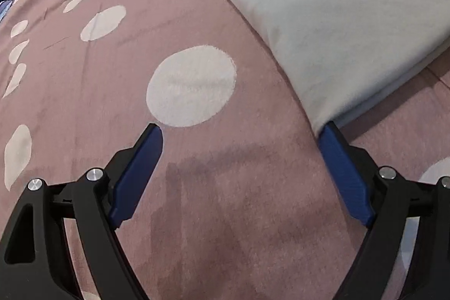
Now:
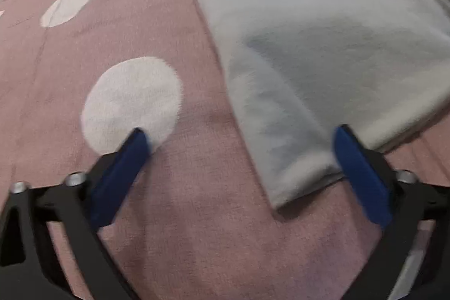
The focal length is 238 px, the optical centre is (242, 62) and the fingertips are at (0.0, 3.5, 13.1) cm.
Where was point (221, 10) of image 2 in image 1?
[254, 0]
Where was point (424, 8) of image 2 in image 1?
out of view
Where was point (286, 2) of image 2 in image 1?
out of view
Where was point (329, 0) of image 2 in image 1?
out of view
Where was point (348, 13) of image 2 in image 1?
out of view
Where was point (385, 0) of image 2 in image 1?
out of view
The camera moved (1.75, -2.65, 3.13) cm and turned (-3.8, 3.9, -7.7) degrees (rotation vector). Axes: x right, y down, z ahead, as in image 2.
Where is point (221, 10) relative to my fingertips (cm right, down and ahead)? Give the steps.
In image 1: (254, 0)
Lens distortion: too large to triangulate
Estimated depth ≈ 14.2 cm
Right of the camera = (x - centre x) * depth / focal length = (221 - 242) * 14.2 / 238 = -1.3 cm
Down from the camera = (y - centre y) * depth / focal length = (10 - 62) * 14.2 / 238 = -3.1 cm
Offset = (right, down, depth) - fingertips = (-1.3, -3.1, 14.2) - (0.0, 3.5, 13.1) = (-1.3, -6.6, 1.1) cm
Between the fingers? no
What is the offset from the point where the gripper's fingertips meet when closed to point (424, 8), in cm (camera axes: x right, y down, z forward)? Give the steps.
In image 1: out of view, so can't triangulate
Estimated depth ≈ 15.1 cm
Right of the camera ≈ 15.2 cm
Down from the camera ≈ -4.5 cm
Offset = (right, down, depth) - fingertips = (15.2, -4.5, 15.1) - (0.0, 3.5, 13.1) = (15.2, -8.0, 2.0) cm
Between the fingers? no
